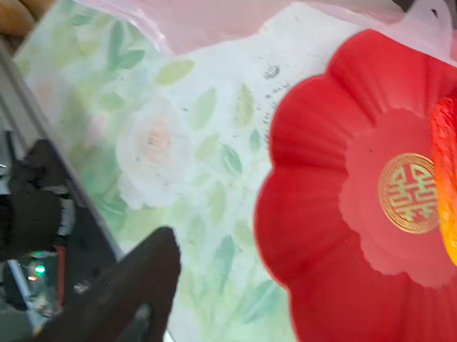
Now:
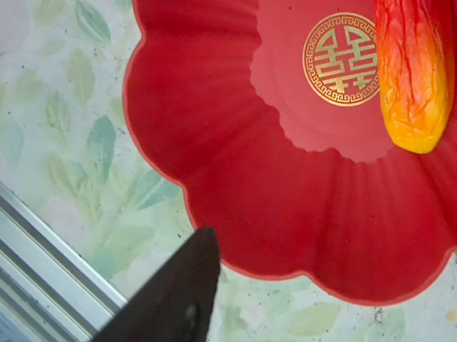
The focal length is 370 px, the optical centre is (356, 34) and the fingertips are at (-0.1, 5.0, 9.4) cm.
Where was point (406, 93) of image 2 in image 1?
out of view
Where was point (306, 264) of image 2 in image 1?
out of view
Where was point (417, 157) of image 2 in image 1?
out of view
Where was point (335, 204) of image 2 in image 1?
[407, 327]
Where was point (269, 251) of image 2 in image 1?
out of view
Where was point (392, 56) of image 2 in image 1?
[445, 185]
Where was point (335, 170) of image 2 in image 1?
[407, 294]
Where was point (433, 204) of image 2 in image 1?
out of view
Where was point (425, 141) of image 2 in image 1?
out of view
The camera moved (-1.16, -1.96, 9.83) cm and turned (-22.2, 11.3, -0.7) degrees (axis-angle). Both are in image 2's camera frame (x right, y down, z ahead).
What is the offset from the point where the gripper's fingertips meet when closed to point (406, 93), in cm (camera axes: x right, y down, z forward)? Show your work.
In image 1: out of view, so can't triangulate
Depth ≈ 20.3 cm
Right of the camera ≈ 2.7 cm
Down from the camera ≈ 3.0 cm
Offset = (right, down, depth) - fingertips = (2.7, 3.0, 20.3) - (-0.1, 5.0, 9.4) = (2.8, -2.0, 10.9) cm
If I closed now, would that point be between the fingertips? no
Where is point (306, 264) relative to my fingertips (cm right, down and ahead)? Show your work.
In image 1: out of view, so can't triangulate
Depth ≈ 21.8 cm
Right of the camera ≈ -2.9 cm
Down from the camera ≈ 12.6 cm
Offset = (right, down, depth) - fingertips = (-2.9, 12.6, 21.8) - (-0.1, 5.0, 9.4) = (-2.8, 7.6, 12.4) cm
If I closed now, would that point be between the fingertips? no
